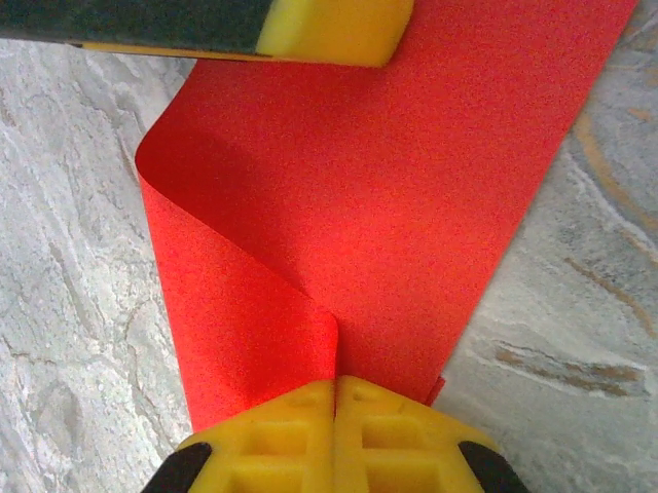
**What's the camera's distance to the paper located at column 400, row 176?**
It's about 8.7 centimeters away.

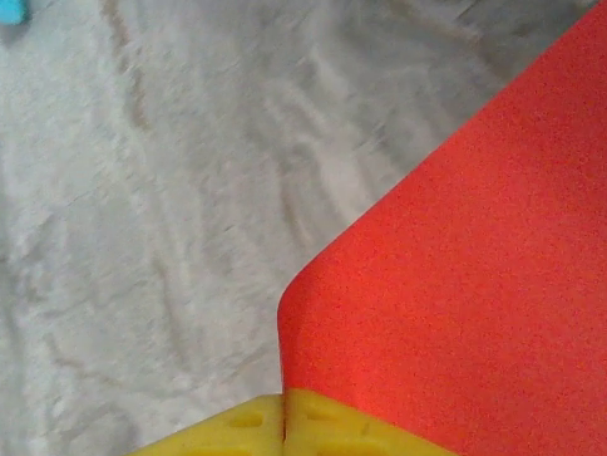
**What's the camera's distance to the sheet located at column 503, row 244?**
It's about 10.4 centimeters away.

